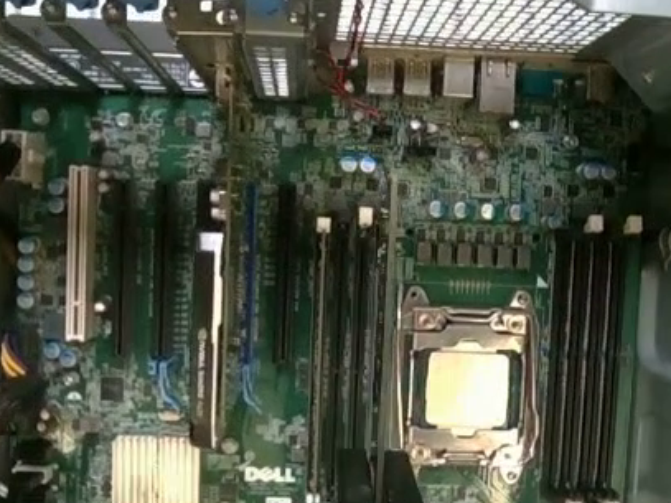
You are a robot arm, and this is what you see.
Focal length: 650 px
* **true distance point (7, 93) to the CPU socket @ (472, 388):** 27.7 centimetres
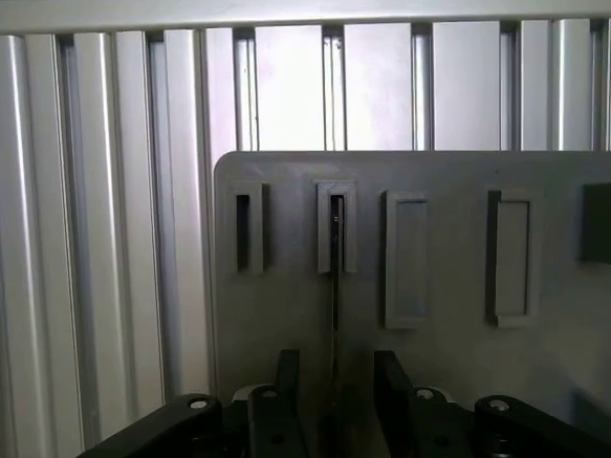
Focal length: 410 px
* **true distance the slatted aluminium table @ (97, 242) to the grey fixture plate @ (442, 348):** 16.3 centimetres
